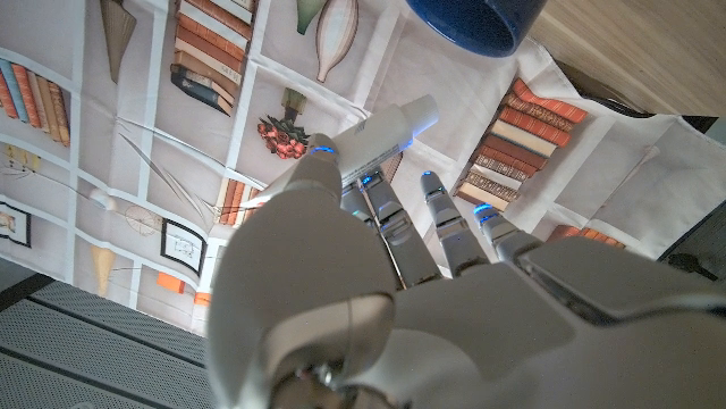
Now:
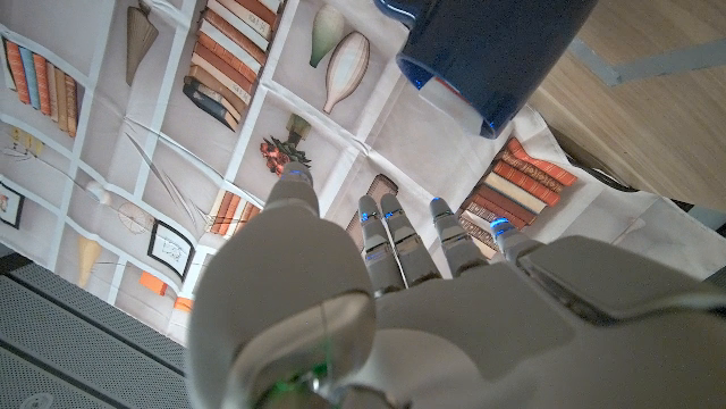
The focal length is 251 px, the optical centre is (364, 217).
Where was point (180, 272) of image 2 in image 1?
[196, 267]
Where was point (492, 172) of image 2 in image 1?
[499, 119]
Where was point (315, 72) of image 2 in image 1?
[304, 39]
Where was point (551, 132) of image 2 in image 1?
[558, 66]
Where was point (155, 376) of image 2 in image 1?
[186, 374]
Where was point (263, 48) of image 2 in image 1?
[247, 20]
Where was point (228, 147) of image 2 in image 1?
[225, 133]
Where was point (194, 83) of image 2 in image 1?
[181, 70]
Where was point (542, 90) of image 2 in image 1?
[547, 16]
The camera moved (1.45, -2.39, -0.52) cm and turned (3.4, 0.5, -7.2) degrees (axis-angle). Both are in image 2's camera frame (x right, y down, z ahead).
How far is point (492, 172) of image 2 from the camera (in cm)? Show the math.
Match in image 1: (499, 119)
Lens distortion: small, but non-square pixels can throw off triangulation
Estimated depth ~ 43.2 cm
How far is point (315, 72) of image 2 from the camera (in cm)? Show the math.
Match in image 1: (304, 39)
Lens distortion: small, but non-square pixels can throw off triangulation
Estimated depth ~ 43.0 cm
